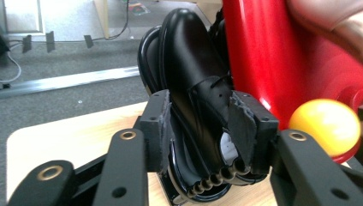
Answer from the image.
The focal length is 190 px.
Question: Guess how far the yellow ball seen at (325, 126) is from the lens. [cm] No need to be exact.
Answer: 10 centimetres

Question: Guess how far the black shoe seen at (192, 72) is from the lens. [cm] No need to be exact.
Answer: 26 centimetres

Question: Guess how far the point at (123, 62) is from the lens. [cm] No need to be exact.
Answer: 142 centimetres

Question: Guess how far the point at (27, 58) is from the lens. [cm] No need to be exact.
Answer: 121 centimetres

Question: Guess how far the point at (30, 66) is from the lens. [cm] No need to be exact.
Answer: 118 centimetres

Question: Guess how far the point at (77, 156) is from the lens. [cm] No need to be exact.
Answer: 37 centimetres

